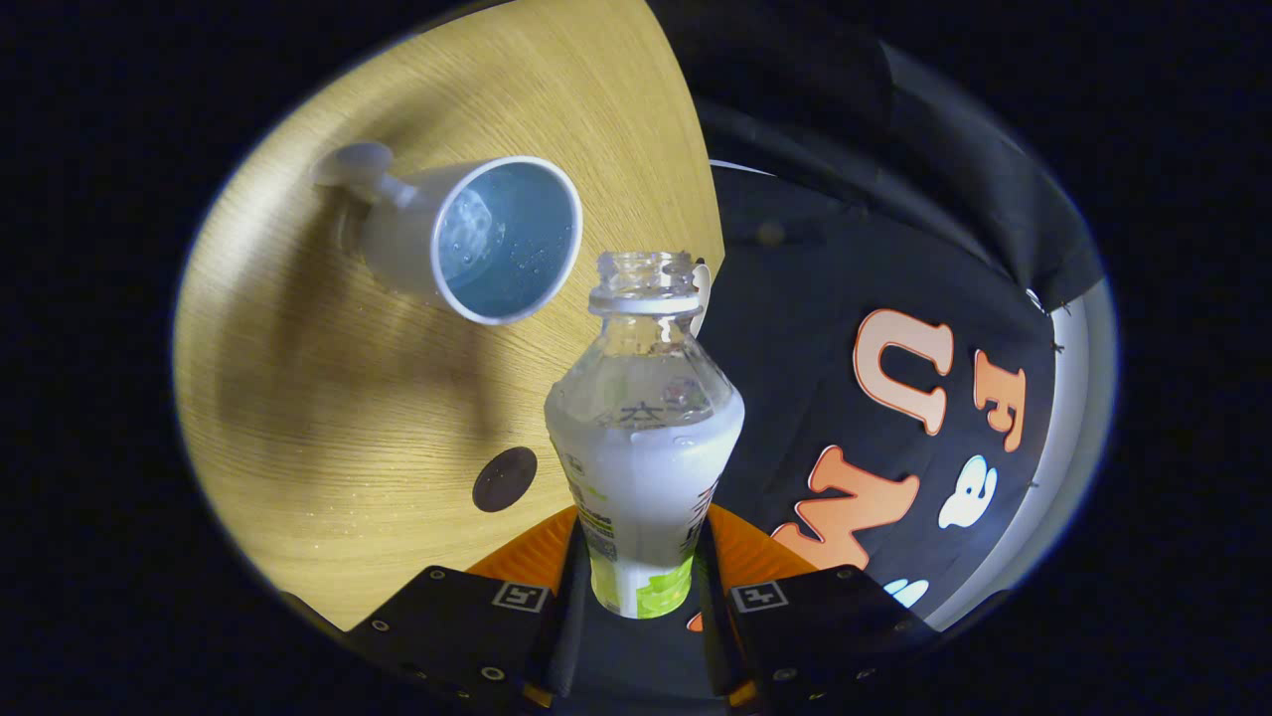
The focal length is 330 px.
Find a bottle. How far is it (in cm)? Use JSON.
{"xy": [642, 409], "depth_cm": 7.9}
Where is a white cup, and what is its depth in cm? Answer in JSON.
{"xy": [470, 240], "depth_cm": 16.2}
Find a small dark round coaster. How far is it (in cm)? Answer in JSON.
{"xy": [505, 478], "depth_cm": 35.1}
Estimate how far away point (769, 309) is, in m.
0.734
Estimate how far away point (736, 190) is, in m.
0.813
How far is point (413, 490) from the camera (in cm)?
21.5
